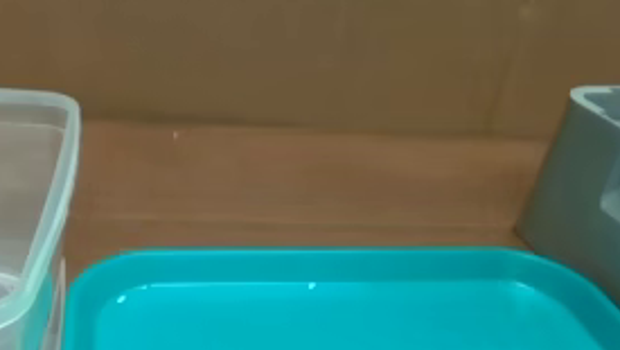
distance from the point at x=377, y=116 to the point at x=576, y=319 in cm? Number only. -> 27.0
What's the distance between the point at x=400, y=321 and the point at x=379, y=272 in cm? Number only. -> 4.1
Need the farther of the point at x=553, y=299 and the point at x=57, y=211 from the camera. -> point at x=553, y=299
Work out which of the point at x=377, y=116 and the point at x=379, y=272 is closer to the camera. -> point at x=379, y=272
